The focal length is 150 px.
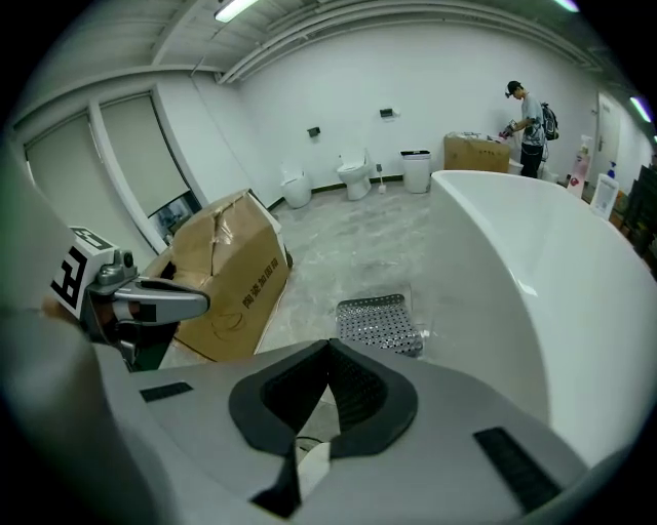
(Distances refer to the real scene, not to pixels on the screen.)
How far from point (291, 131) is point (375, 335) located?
9.993 feet

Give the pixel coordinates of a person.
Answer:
(529, 114)

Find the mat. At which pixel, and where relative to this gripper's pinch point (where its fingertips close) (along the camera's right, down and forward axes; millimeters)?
[377,321], offset (237, 218, 580)

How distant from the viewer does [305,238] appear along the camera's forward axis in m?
1.541

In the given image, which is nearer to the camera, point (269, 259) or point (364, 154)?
point (269, 259)

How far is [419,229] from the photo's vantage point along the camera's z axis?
1152 mm

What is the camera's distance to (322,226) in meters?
1.642

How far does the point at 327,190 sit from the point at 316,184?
0.245m

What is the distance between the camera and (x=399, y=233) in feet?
3.867

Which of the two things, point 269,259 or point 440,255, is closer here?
point 440,255

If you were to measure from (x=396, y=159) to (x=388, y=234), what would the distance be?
5.640 ft

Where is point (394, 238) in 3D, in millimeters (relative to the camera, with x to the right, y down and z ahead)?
(517, -198, 1144)

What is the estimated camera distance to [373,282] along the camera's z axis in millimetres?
891

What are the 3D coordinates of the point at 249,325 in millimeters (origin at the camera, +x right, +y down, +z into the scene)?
(-414, 328, 741)

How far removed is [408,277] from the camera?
84.1cm

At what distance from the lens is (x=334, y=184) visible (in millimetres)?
2613

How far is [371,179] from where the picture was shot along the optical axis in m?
2.380

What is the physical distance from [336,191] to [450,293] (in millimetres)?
2589

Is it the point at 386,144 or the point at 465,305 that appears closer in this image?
the point at 465,305
